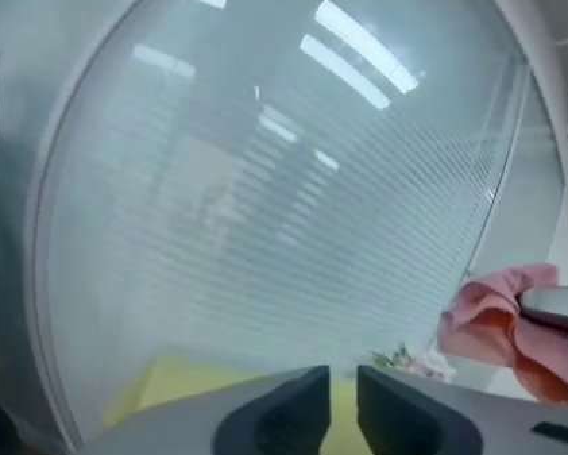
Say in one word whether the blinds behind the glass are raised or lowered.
Lowered
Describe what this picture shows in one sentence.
A wrist-mounted camera looks past two dark gripper fingers at a large glass panel with blinds behind it and ceiling lights reflected in it, with a pink cloth at the right and something yellow below.
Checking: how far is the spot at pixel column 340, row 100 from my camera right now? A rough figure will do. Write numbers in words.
Three hundred eighty millimetres
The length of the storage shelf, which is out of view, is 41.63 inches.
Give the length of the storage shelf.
The storage shelf is 41.63 inches long.
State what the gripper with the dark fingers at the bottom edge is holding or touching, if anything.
The gripper does not appear to be holding or touching anything.
